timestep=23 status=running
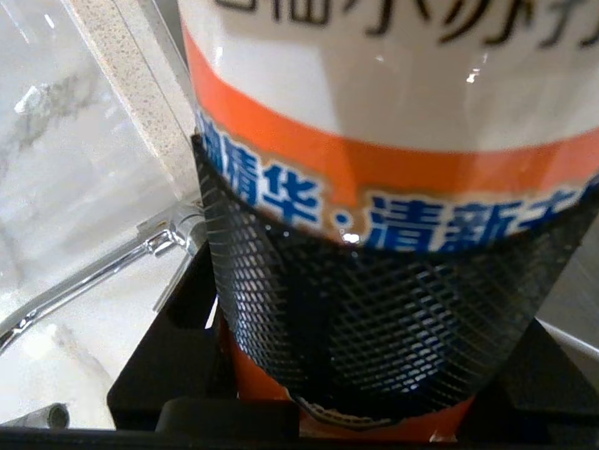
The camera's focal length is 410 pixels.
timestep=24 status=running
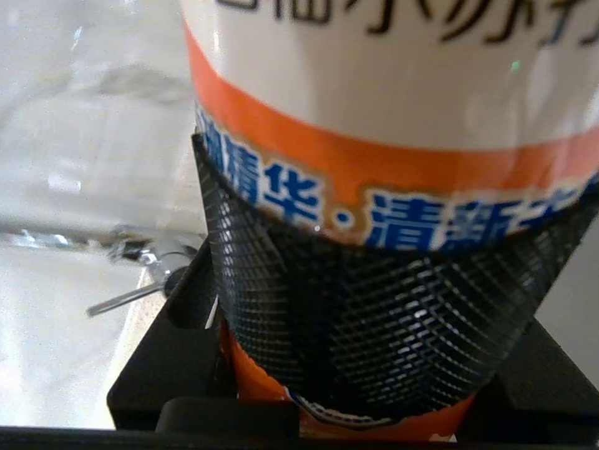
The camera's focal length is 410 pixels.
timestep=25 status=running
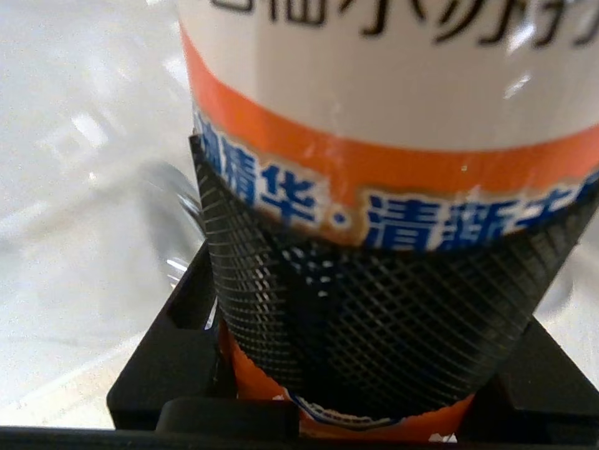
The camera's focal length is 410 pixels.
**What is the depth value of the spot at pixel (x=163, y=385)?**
About 3.0 inches

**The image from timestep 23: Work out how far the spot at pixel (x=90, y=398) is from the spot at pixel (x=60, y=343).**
About 4.1 inches

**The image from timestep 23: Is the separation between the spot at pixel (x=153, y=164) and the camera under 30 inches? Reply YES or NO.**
YES

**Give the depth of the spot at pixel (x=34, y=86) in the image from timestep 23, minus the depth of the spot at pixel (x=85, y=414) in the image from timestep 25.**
-4.5 inches

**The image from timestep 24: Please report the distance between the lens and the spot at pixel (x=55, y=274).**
About 18.6 inches

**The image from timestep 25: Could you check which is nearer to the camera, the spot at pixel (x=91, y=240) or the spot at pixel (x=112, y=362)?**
The spot at pixel (x=91, y=240)

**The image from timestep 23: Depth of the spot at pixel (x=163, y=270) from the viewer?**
About 21.8 inches

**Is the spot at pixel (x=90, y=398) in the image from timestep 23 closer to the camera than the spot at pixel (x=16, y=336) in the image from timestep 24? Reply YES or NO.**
NO

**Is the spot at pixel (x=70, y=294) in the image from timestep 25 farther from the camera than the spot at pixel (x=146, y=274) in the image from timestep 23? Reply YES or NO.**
NO

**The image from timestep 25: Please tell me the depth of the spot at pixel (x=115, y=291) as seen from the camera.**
About 19.2 inches

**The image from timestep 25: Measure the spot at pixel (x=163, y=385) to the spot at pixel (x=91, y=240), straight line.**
About 16.8 inches

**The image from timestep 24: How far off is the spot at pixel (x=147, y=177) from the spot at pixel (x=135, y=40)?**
About 6.0 inches

